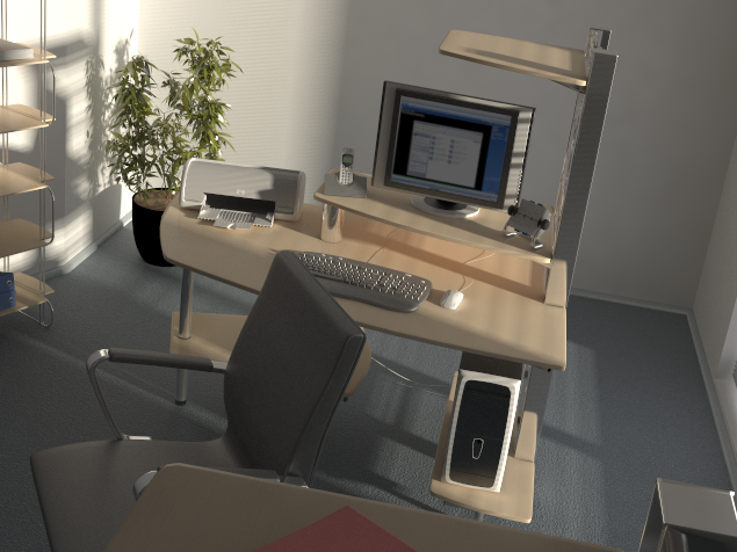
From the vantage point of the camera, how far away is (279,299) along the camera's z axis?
2607 millimetres

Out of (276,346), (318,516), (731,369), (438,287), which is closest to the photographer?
(318,516)

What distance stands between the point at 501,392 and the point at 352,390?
23.7 inches

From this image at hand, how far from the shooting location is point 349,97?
5125 millimetres

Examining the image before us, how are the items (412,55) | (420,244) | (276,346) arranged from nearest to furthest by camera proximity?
(276,346)
(420,244)
(412,55)

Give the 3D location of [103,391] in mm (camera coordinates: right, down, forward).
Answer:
(-992, 432, 3944)

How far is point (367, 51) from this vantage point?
5.02 meters

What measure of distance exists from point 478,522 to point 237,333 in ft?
9.60

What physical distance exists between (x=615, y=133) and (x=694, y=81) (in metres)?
0.44

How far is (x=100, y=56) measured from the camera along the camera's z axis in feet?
15.7

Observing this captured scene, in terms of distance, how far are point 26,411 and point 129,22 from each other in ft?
7.08

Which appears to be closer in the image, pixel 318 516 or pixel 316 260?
pixel 318 516

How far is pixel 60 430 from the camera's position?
3.68 m

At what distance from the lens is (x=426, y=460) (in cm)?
375

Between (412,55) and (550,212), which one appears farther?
(412,55)

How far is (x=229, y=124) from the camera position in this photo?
489 cm

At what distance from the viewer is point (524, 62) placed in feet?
10.5

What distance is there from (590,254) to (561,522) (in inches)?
79.2

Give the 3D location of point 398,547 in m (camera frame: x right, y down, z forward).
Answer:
(0.03, 0.24, 0.90)

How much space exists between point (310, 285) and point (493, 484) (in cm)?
120

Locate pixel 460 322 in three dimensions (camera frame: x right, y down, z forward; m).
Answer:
(0.28, 0.14, 3.14)

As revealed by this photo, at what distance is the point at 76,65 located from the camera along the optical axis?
4.56 m

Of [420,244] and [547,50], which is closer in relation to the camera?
[547,50]
